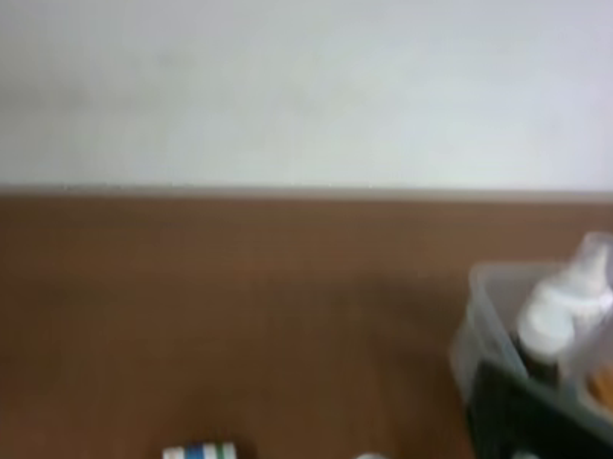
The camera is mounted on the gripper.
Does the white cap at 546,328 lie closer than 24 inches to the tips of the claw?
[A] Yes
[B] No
[A] Yes
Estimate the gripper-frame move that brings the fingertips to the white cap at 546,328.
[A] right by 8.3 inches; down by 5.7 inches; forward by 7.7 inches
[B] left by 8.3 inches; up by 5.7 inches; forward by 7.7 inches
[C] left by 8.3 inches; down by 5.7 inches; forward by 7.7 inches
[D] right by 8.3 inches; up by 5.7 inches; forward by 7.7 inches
[A] right by 8.3 inches; down by 5.7 inches; forward by 7.7 inches
